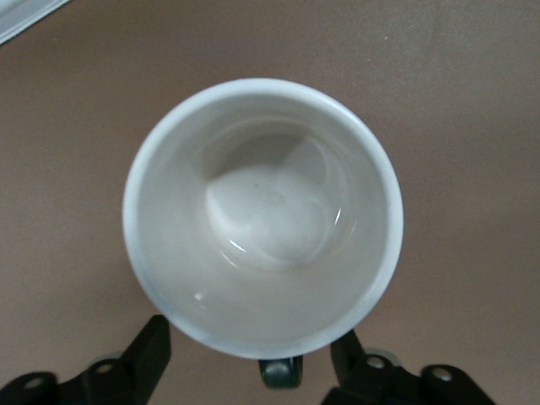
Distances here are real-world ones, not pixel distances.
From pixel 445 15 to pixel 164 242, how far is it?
184 mm

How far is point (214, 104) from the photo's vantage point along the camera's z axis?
0.358 feet

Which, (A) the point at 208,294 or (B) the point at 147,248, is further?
(A) the point at 208,294

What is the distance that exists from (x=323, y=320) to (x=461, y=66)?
155 millimetres

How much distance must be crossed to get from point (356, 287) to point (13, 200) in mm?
220

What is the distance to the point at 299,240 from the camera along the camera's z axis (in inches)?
7.37

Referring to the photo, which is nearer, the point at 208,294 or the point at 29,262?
the point at 208,294

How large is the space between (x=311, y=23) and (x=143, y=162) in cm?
13.0

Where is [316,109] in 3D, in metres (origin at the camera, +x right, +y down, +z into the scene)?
(0.015, -0.031, 0.108)

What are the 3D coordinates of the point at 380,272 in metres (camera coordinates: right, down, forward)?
(0.035, 0.022, 0.105)

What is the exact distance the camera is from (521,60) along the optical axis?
0.563 feet

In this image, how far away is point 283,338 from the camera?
115 millimetres

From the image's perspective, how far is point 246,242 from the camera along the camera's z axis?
0.189 meters

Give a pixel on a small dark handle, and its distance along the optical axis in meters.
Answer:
(280, 371), 0.145 meters

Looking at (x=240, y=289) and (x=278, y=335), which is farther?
(x=240, y=289)

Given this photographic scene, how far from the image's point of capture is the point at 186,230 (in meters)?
0.158

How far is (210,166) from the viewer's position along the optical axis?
182mm

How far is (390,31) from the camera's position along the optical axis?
0.580 ft
